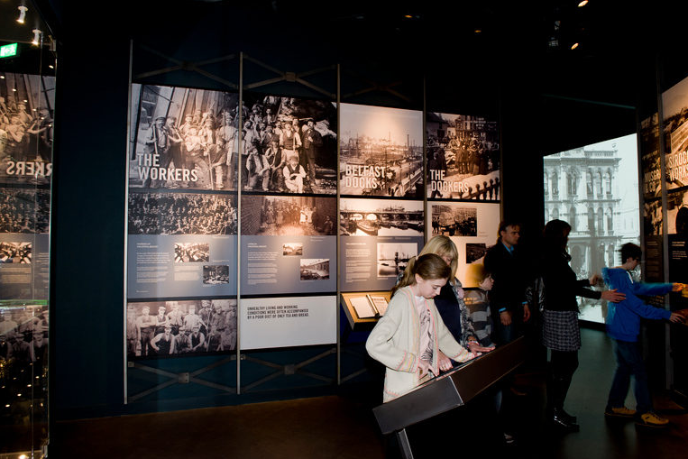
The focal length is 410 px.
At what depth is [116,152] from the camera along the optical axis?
4.28 m

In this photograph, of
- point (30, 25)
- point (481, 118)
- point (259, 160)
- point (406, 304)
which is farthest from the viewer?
point (481, 118)

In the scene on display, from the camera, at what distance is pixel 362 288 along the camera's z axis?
4945 millimetres

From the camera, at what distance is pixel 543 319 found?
389 centimetres

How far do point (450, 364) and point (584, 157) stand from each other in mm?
7010

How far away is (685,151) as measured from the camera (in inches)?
161

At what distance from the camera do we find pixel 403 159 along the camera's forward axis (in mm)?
5183

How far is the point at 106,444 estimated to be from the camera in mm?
3544

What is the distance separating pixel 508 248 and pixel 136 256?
395 centimetres

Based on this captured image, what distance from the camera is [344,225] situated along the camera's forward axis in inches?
193

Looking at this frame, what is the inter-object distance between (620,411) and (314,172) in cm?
389

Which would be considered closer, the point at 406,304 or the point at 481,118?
the point at 406,304

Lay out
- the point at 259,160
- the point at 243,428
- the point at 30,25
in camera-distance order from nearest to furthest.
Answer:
the point at 30,25
the point at 243,428
the point at 259,160

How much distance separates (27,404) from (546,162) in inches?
350

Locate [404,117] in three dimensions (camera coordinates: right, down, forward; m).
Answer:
(0.76, -1.41, 5.23)

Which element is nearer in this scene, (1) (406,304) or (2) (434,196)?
(1) (406,304)

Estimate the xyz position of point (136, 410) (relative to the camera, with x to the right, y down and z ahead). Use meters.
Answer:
(-2.11, 1.84, 4.22)

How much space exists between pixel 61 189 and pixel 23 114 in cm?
167

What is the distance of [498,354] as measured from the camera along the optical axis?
175 cm

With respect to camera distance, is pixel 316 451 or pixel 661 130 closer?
pixel 316 451

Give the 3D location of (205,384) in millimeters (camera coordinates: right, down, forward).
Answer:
(-1470, 1641, 4391)

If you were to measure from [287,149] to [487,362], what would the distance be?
3.61 meters

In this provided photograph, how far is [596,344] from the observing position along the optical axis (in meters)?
7.16
